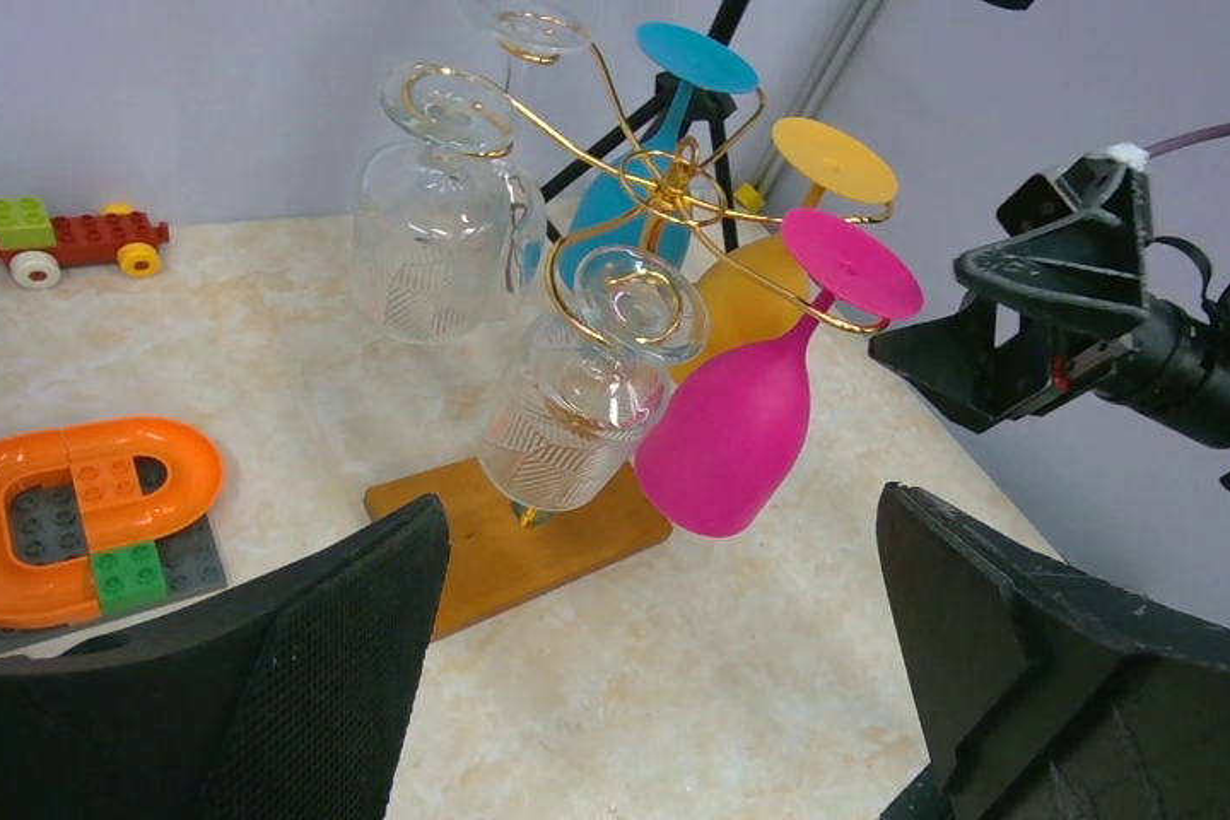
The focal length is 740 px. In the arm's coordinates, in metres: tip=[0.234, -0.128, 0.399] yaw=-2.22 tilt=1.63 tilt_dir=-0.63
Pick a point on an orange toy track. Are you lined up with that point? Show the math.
Orange toy track: pixel (17, 597)
Going straight down, the gripper lands: below the image
Error right in the image ≈ -0.246 m
Error up in the image ≈ 0.114 m
Image right, in the arm's axes = (cos(yaw), sin(yaw)) = (cos(-2.22), sin(-2.22)) = (-0.605, -0.797)
Image up, in the arm's axes = (-sin(yaw), cos(yaw)) = (0.797, -0.605)
Move = error right × image right + error up × image up = -0.246 × (-0.605, -0.797) + 0.114 × (0.797, -0.605) = (0.240, 0.127) m
New position = tip + move = (0.234, -0.128) + (0.240, 0.127) = (0.474, -0.001) m
Distance to move = √(0.240² + 0.127²) = 0.272 m
Lined up (within 0.02 m)? 0.272 ≥ 0.02, so no
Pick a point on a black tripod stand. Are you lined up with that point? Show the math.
Black tripod stand: pixel (711, 106)
Going straight down, the gripper lands: below the image
Error right in the image ≈ 0.050 m
Error up in the image ≈ 0.351 m
Image right, in the arm's axes = (cos(yaw), sin(yaw)) = (cos(-2.22), sin(-2.22)) = (-0.605, -0.797)
Image up, in the arm's axes = (-sin(yaw), cos(yaw)) = (0.797, -0.605)
Move = error right × image right + error up × image up = 0.050 × (-0.605, -0.797) + 0.351 × (0.797, -0.605) = (0.249, -0.252) m
New position = tip + move = (0.234, -0.128) + (0.249, -0.252) = (0.483, -0.380) m
Distance to move = √(0.249² + (-0.252)²) = 0.354 m
Lined up (within 0.02 m)? 0.354 ≥ 0.02, so no
